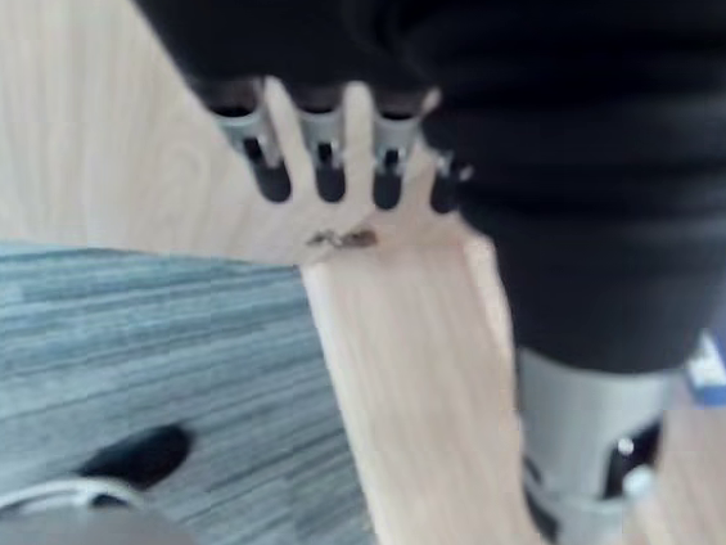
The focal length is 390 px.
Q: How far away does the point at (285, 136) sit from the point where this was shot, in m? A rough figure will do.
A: 0.30 m
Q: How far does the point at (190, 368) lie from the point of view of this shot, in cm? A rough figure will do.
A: 55 cm
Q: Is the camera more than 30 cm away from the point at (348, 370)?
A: Yes
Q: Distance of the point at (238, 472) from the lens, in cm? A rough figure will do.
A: 53 cm
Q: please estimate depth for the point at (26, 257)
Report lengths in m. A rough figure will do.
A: 0.50 m
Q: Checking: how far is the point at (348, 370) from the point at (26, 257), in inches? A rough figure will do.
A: 17 in
